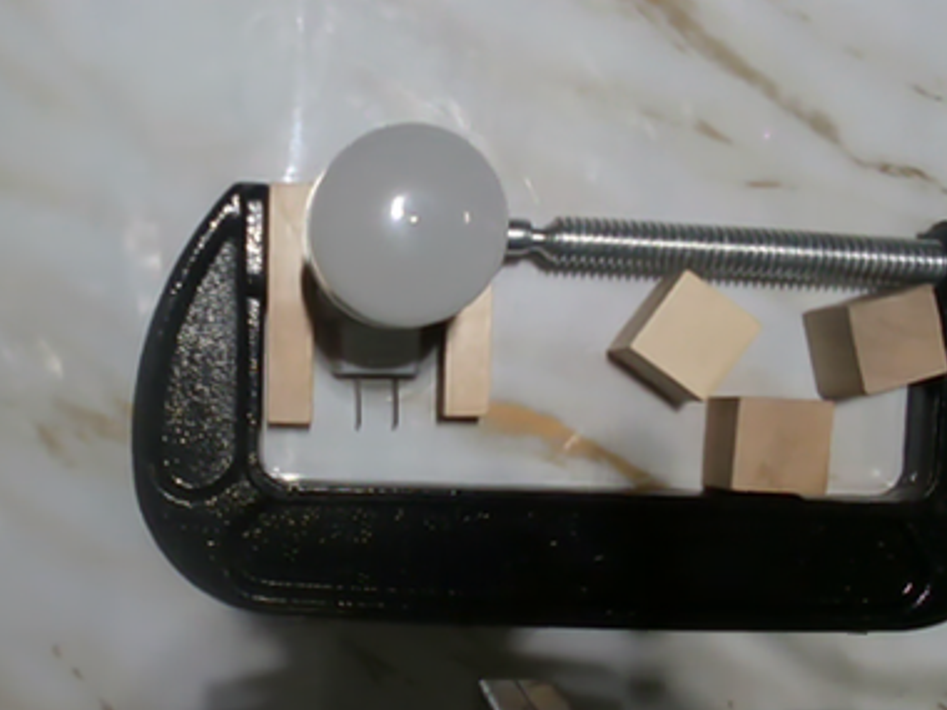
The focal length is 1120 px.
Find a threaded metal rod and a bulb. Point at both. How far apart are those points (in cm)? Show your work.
Threaded metal rod: at (626, 247), depth ≈ 36.2 cm
Bulb: at (404, 203), depth ≈ 26.8 cm
Difference across the image ≈ 7.8 cm
Depth difference = 36.2 − 26.8 = 9.4 cm
Distance = √(difference across the image² + depth difference²) = √(7.8² + 9.4²) = 12.2 cm
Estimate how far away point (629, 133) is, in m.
0.377
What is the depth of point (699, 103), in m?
0.377
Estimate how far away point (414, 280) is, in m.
0.272
